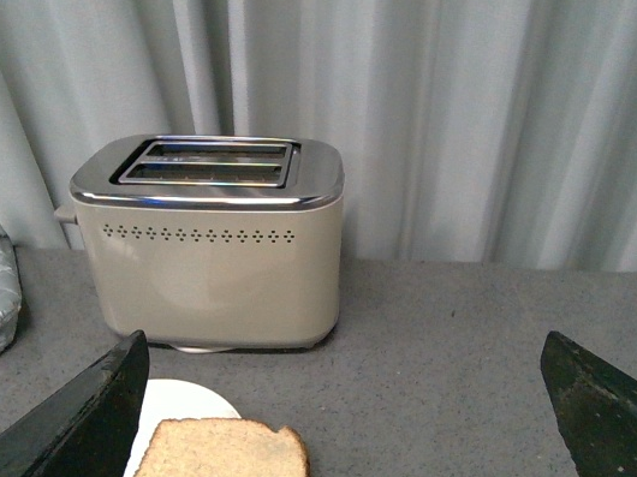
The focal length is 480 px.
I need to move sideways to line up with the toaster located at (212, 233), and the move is 8 cm to the left.
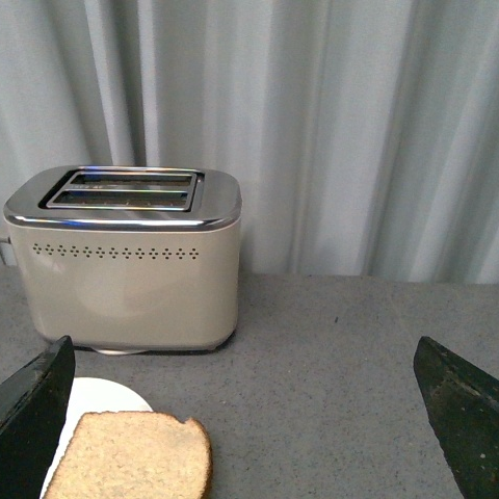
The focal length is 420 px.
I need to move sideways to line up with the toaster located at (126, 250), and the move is 8 cm to the left.
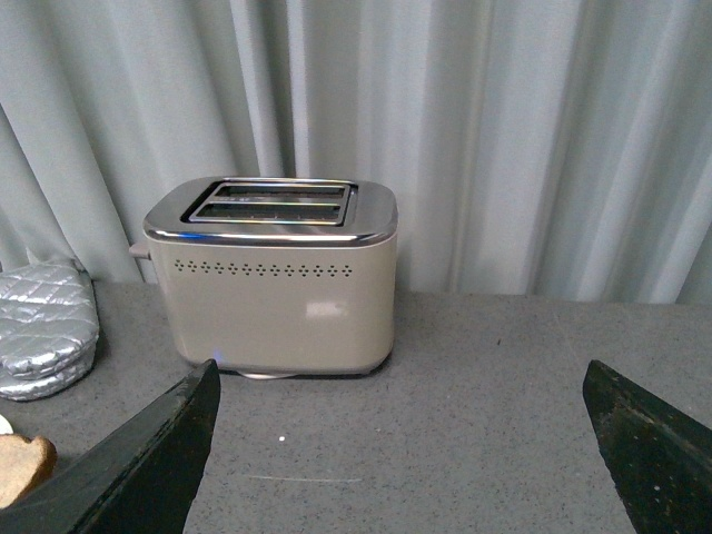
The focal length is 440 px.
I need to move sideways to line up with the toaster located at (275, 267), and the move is 8 cm to the left.
